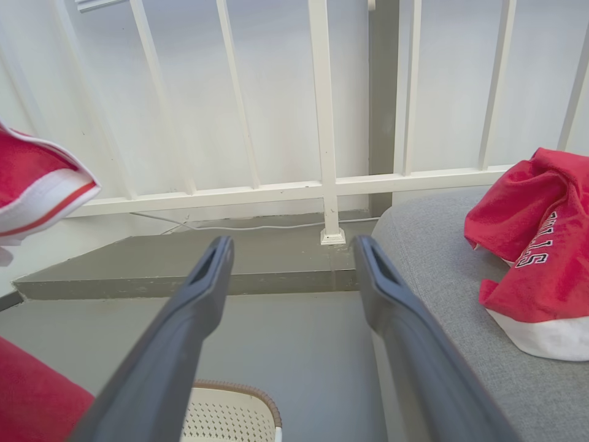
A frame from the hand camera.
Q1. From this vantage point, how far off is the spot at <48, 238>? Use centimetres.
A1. Looks like 90.9 centimetres.

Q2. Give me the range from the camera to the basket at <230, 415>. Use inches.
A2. I'd say 18.7 inches.

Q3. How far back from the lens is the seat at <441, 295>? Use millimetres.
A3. 324 millimetres, roughly.

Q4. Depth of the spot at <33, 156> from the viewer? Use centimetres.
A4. That's 12.7 centimetres.

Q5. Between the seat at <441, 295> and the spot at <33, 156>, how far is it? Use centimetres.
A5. Just about 35.4 centimetres.

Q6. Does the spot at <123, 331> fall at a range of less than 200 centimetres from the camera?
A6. yes

